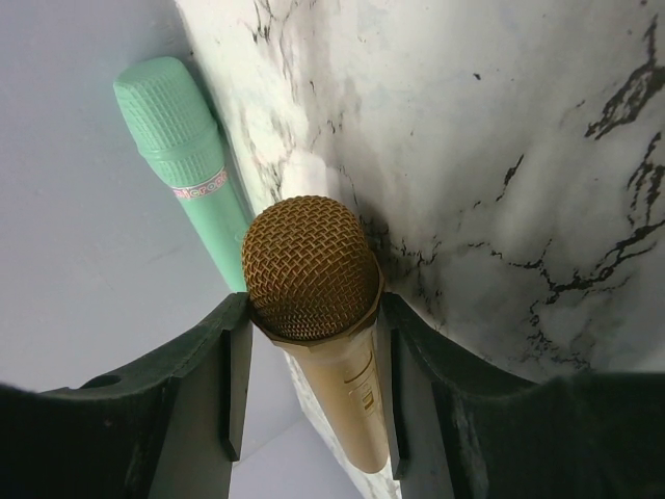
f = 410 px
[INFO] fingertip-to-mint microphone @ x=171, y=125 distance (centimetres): 12.7
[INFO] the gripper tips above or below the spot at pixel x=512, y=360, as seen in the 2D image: above
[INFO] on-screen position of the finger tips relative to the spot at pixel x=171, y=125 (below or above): below
